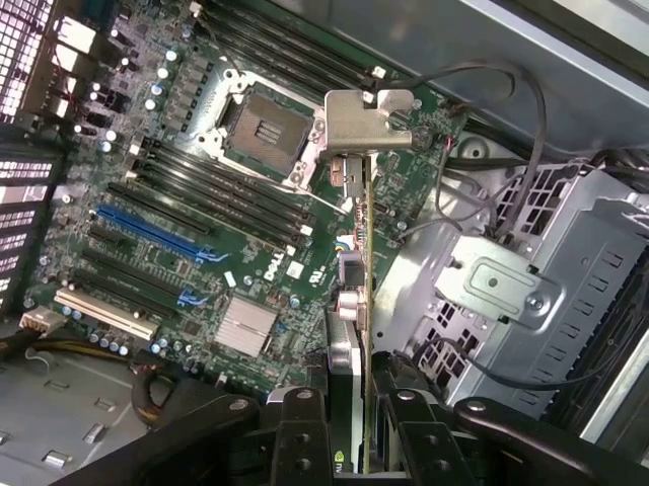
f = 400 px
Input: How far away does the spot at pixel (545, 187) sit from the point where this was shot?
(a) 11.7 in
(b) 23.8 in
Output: a
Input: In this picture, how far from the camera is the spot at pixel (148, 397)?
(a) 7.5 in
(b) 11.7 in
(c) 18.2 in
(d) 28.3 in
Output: b
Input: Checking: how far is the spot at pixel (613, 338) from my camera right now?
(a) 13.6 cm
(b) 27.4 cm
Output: b
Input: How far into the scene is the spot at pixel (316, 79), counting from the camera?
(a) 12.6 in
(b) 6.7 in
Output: a
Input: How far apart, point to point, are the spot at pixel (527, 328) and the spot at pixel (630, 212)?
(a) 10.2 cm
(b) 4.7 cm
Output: a
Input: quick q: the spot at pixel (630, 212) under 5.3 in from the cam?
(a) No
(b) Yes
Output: a
